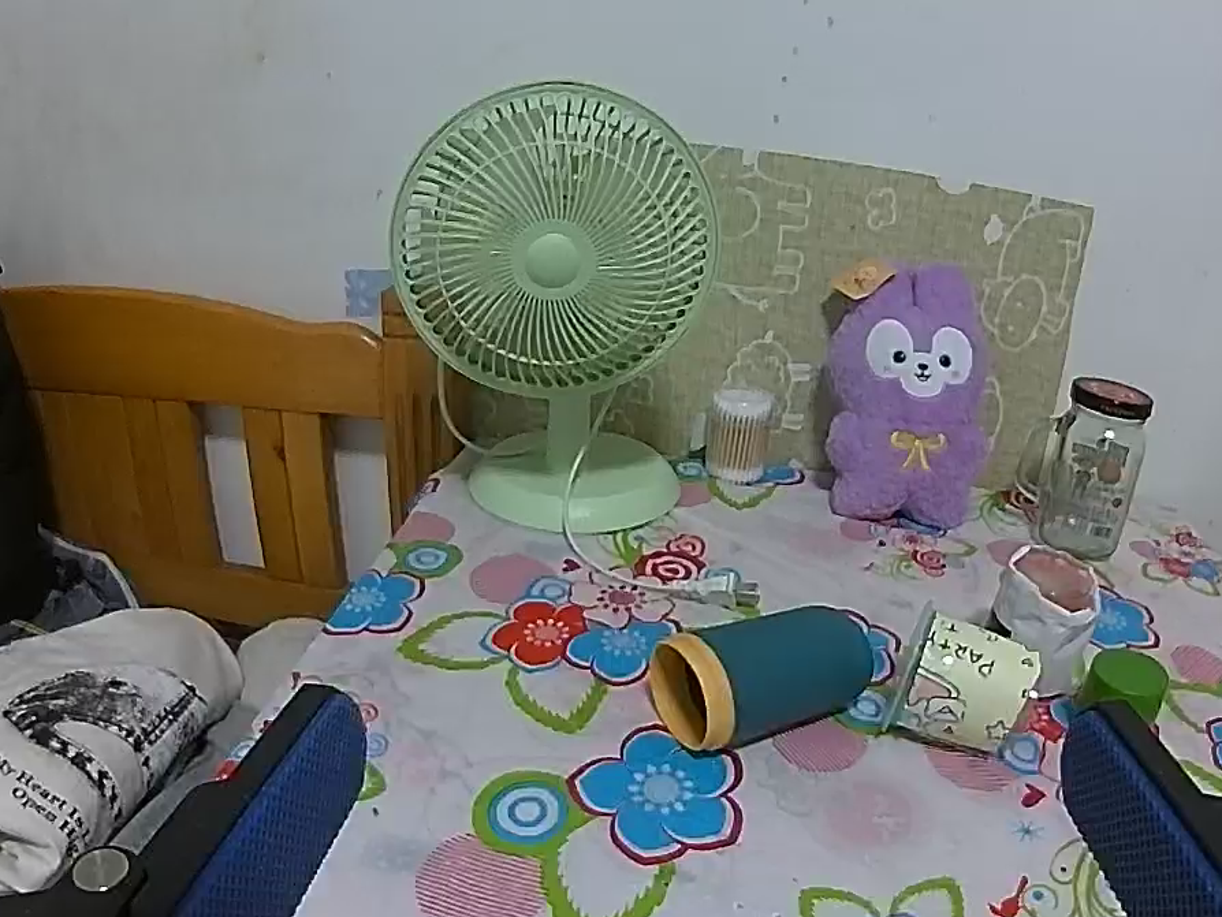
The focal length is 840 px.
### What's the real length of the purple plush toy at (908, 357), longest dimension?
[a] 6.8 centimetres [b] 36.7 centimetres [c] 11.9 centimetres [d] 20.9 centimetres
[d]

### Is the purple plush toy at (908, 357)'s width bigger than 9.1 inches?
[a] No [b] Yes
[a]

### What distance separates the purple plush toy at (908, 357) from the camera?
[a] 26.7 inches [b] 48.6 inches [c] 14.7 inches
[a]

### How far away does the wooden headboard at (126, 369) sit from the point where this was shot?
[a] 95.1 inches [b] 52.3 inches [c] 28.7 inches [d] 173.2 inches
[c]

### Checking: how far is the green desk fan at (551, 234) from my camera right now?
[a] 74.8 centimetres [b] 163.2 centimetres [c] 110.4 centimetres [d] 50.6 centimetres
[d]

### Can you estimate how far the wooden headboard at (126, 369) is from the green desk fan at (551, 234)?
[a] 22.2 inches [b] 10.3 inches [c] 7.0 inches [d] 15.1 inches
[a]

